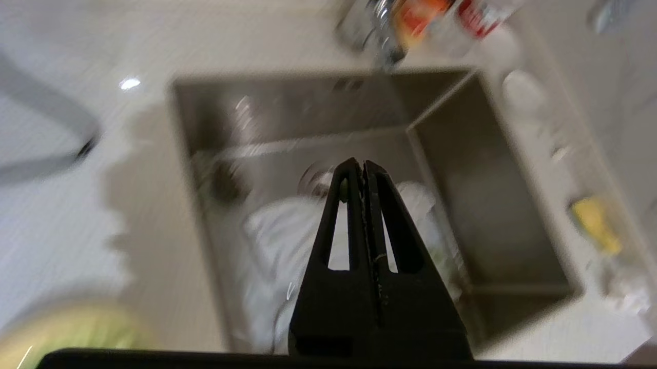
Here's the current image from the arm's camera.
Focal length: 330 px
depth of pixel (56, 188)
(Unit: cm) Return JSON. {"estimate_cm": 28}
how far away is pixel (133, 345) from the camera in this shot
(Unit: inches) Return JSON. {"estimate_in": 10}
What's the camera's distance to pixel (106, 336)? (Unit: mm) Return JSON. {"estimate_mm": 259}
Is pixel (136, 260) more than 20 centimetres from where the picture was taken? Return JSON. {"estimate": true}
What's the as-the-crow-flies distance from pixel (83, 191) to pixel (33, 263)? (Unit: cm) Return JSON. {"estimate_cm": 7}
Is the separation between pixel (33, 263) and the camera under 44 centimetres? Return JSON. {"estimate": true}
